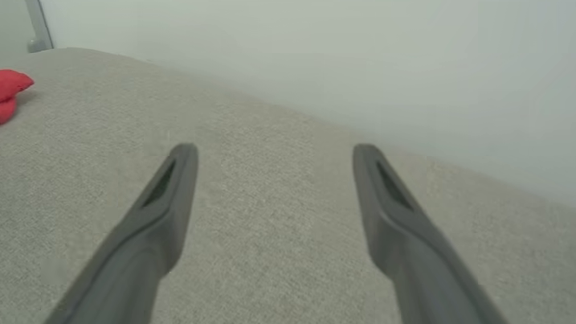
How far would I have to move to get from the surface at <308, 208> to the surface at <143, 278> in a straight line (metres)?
0.228
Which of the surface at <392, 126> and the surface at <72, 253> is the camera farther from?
surface at <392, 126>
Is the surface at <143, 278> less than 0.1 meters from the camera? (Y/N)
Y
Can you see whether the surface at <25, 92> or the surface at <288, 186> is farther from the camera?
surface at <25, 92>
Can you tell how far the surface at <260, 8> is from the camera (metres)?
0.564
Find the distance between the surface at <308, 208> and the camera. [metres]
0.297
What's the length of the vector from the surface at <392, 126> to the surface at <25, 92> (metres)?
0.466
